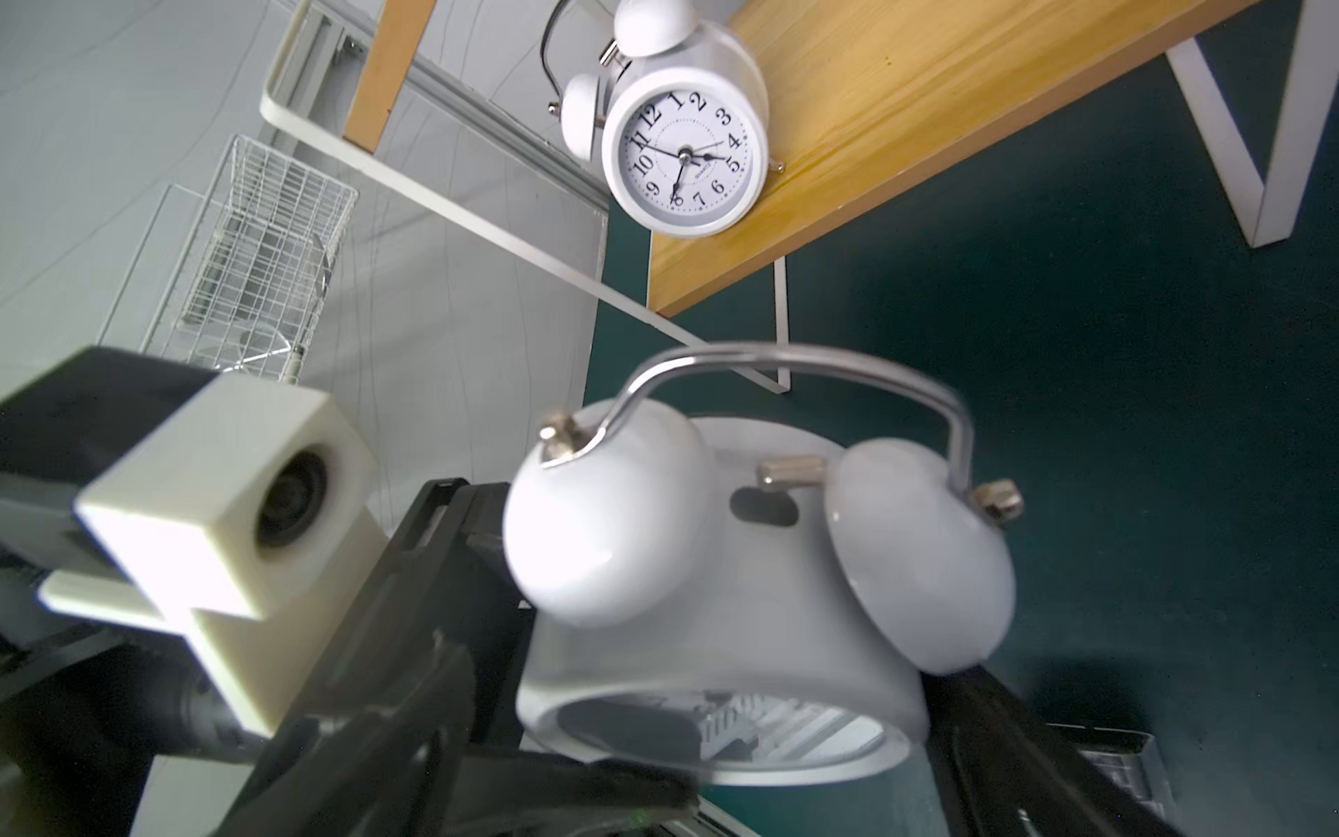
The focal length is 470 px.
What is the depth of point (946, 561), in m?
0.069
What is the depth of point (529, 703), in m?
0.082
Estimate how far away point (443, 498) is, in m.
0.161
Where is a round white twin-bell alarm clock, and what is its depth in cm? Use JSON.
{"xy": [750, 573], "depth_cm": 7.6}
